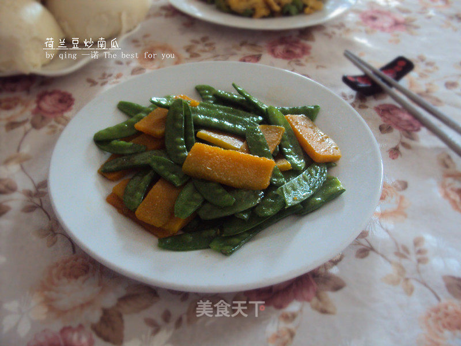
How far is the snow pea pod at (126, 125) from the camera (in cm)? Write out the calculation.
Edge pixels: (93, 138), (150, 112)
Physical size ≈ 4.2 cm
Size in pixels = √((150 − 93)² + (138 − 112)²) = 63 px
Focal length ≈ 410 px
Distance from the camera = focal length × physical size / size in pixels = 410 × 4.2 / 63 = 27.3 cm
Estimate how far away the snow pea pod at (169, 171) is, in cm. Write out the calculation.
Edge pixels: (150, 158), (186, 182)
Physical size ≈ 2.6 cm
Size in pixels = √((186 − 150)² + (182 − 158)²) = 43 px
Distance from the camera = focal length × physical size / size in pixels = 410 × 2.6 / 43 = 24.8 cm
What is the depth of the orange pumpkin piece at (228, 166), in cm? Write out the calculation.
Edge pixels: (186, 157), (270, 177)
Physical size ≈ 5.0 cm
Size in pixels = √((270 − 186)² + (177 − 157)²) = 86 px
Distance from the camera = focal length × physical size / size in pixels = 410 × 5.0 / 86 = 23.8 cm
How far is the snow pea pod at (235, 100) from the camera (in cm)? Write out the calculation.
Edge pixels: (213, 92), (253, 107)
Physical size ≈ 3.0 cm
Size in pixels = √((253 − 213)² + (107 − 92)²) = 43 px
Distance from the camera = focal length × physical size / size in pixels = 410 × 3.0 / 43 = 28.6 cm
